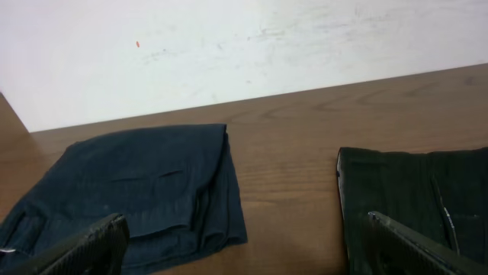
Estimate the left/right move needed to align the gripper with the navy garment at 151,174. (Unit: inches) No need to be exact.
left 5 inches
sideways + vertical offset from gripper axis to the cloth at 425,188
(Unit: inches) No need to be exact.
right 8 inches, down 4 inches
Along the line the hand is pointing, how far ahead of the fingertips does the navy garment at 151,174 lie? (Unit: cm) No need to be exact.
approx. 19 centimeters
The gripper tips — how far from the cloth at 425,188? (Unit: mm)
approx. 285 millimeters
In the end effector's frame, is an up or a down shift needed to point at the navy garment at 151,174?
down
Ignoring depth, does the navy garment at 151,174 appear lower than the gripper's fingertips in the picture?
no
